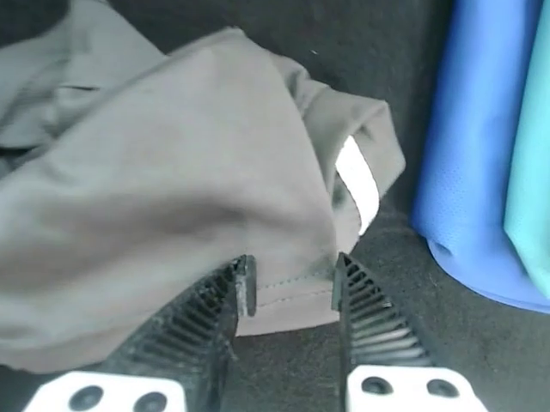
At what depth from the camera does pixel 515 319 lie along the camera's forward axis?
18.2cm

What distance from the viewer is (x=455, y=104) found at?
0.155m

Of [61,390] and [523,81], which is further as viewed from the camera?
[523,81]

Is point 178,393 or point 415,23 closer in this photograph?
point 178,393

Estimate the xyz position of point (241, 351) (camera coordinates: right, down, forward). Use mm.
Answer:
(-14, 72, 187)

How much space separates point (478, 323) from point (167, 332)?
0.498 feet

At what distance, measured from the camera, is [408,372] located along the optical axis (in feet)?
0.269

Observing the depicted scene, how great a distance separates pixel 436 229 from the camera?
15.7 cm

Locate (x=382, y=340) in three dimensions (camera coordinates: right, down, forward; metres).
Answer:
(0.027, 0.034, 0.094)

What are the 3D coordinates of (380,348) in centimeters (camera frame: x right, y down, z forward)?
(2.6, 3.5, 9.1)

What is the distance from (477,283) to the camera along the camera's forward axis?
0.557 feet

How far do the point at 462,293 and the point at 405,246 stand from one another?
0.035 metres

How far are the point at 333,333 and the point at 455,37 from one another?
0.138 meters

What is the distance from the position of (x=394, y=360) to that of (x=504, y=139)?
0.109 m

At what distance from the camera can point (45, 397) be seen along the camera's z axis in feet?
0.246

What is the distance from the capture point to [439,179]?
0.157 meters

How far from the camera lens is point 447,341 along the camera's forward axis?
0.607 feet

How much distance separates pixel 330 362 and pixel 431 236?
0.257 ft

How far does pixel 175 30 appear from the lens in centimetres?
16.3
